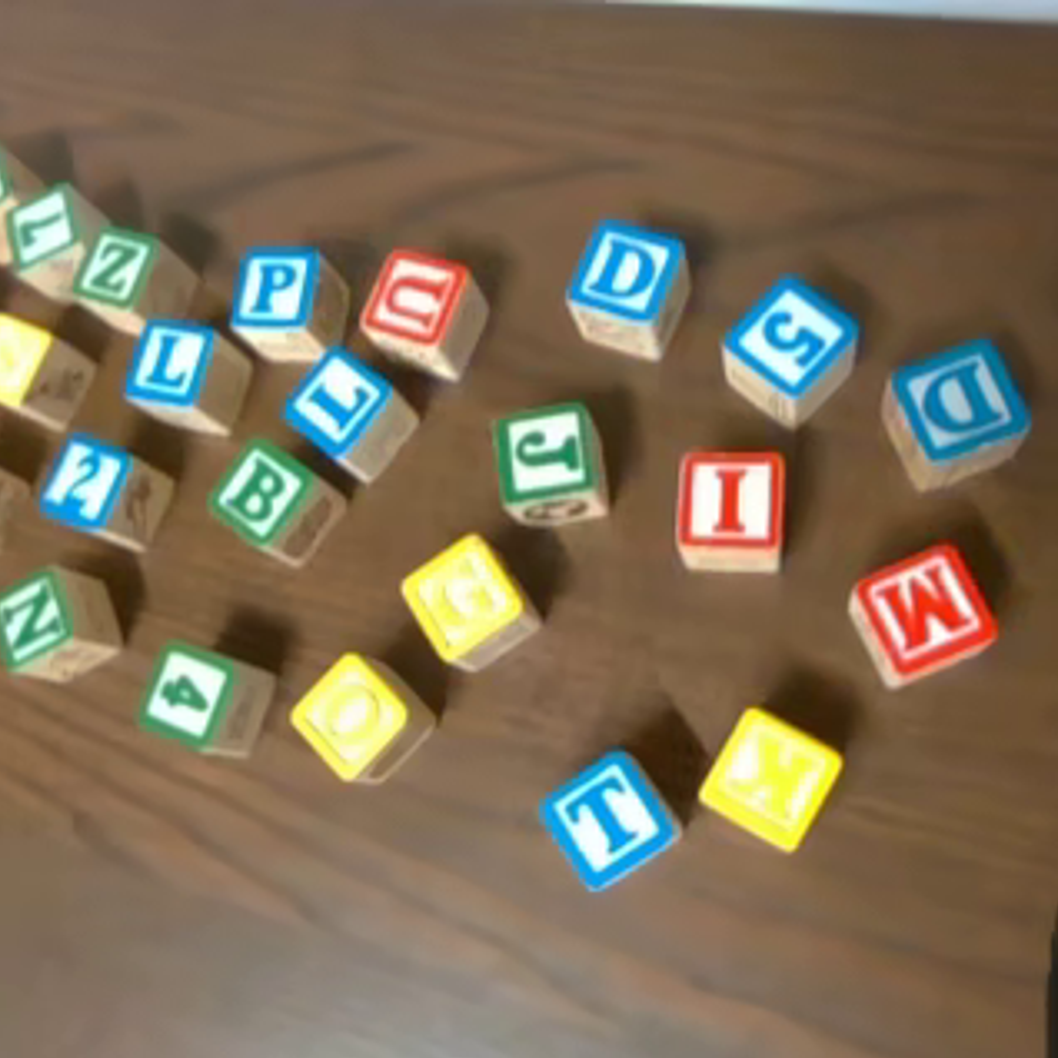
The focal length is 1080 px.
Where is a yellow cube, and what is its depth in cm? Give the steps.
Location: (467, 597)
Opposite edges: (436, 556), (500, 652)
Apparent span = sqrt((500 - 436)^2 + (652 - 556)^2) = 115 px
Real span: about 3.7 cm
Depth = focal length * real span / apparent span = 1080 * 3.7 / 115 = 34.7 cm
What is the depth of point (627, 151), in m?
0.386
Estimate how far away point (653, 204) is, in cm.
37.9
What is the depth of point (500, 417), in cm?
37.8
